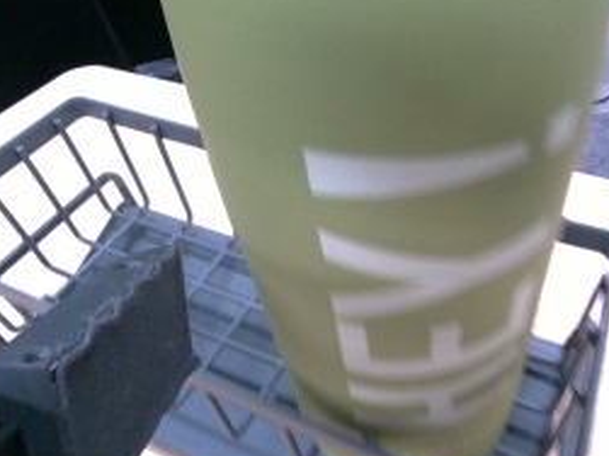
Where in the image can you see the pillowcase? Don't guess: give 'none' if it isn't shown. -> none
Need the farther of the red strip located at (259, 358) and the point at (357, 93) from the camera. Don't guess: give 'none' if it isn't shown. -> none
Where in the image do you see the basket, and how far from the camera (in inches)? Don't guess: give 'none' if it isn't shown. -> (44, 224), 10.0 inches
